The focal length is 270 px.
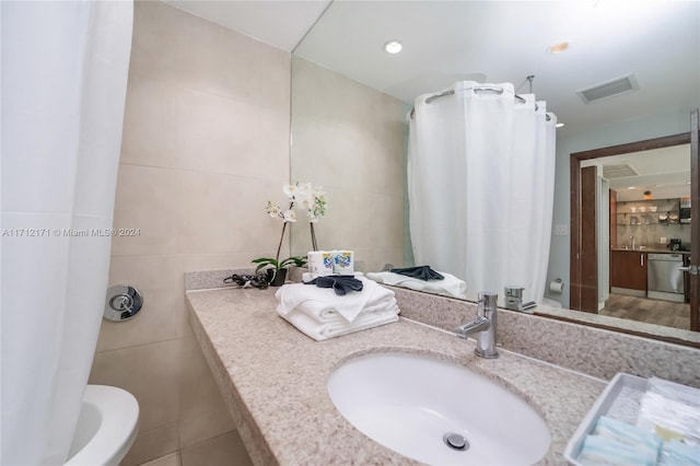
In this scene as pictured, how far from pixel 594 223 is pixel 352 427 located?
618 mm

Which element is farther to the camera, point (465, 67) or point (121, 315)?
point (121, 315)

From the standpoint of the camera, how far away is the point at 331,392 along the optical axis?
0.56m

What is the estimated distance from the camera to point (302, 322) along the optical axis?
756 millimetres

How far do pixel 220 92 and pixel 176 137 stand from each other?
12.5 inches

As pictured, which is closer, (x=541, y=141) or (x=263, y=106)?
(x=541, y=141)

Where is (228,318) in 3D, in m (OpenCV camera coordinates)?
(-0.38, 0.27, 0.86)

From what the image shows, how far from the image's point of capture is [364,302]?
0.78m

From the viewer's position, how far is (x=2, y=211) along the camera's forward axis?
0.50 m

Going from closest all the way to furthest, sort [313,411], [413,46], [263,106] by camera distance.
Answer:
1. [313,411]
2. [413,46]
3. [263,106]

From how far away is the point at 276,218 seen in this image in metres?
1.49

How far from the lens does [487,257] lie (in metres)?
0.78

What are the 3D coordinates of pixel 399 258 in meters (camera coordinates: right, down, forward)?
(0.19, 0.10, 1.04)

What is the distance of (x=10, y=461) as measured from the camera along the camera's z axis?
0.51 m

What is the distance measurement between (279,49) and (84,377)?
1.65 m

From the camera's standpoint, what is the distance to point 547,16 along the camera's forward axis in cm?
65

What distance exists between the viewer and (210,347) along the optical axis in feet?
2.29

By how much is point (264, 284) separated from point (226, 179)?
55 cm

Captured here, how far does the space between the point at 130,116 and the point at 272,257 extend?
87cm

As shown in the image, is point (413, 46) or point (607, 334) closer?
point (607, 334)

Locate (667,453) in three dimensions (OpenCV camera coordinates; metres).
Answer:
(0.33, 0.23, 0.29)

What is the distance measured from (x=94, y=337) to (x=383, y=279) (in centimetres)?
85

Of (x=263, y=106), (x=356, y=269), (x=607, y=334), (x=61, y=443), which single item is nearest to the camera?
(x=607, y=334)
